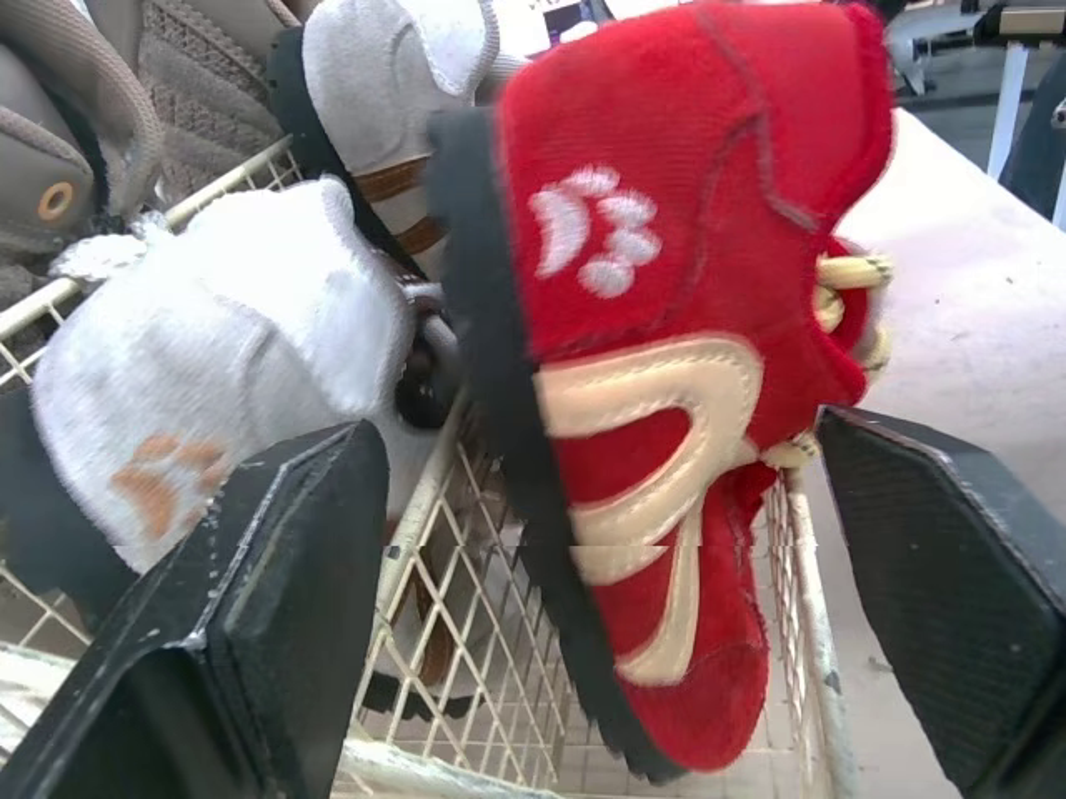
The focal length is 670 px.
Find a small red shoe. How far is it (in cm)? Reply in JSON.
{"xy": [642, 207], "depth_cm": 9.0}
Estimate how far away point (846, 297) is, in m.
0.121
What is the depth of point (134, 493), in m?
0.103
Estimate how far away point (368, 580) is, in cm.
9.0
